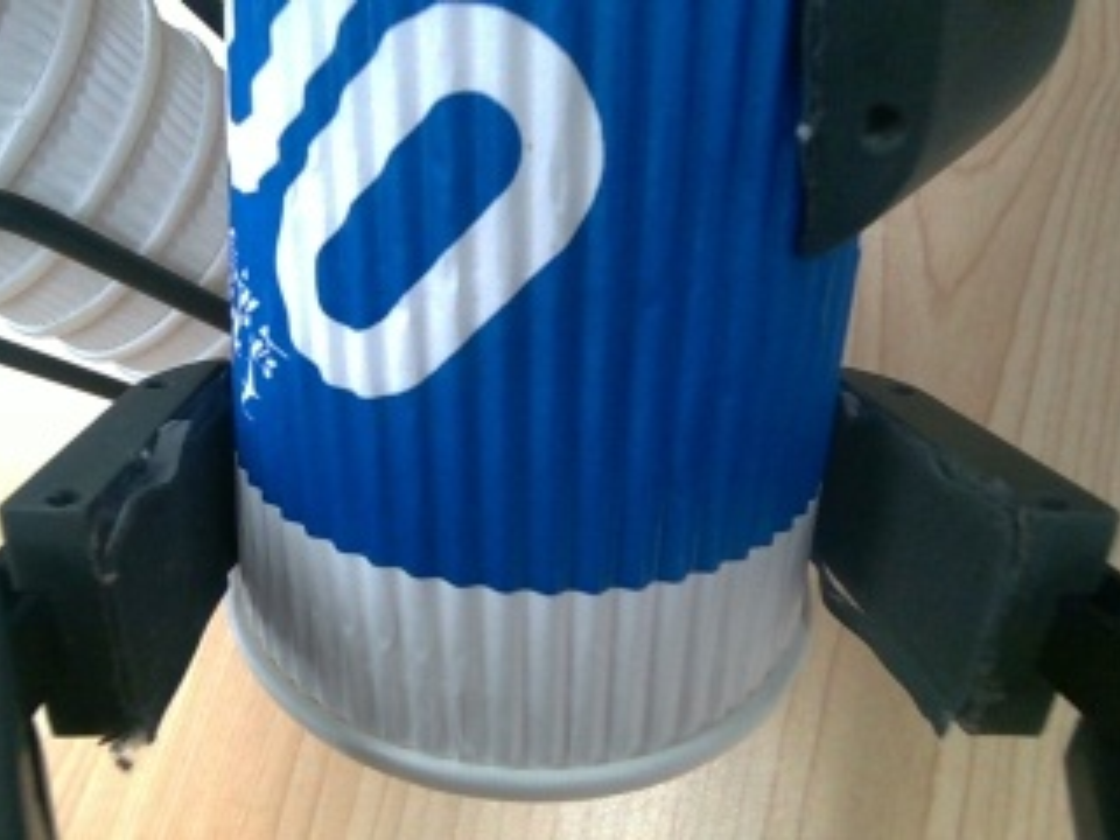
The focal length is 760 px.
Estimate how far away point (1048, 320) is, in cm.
14.2
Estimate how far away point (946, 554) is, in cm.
6.3
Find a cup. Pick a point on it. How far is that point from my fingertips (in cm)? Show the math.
Where the fingertips would meet: pixel (539, 434), depth ≈ 11.2 cm
Cup: pixel (540, 323), depth ≈ 5.4 cm
Forward = object depth - fingertip depth = 5.4 - 11.2 = -5.8 cm
Right of the fingertips ≈ -0.5 cm
Down from the fingertips ≈ -0.9 cm
Straight-line distance = √(forward² + right² + down²) = √((-5.8)² + (-0.5)² + (-0.9)²) = 5.9 cm
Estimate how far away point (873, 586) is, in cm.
7.3
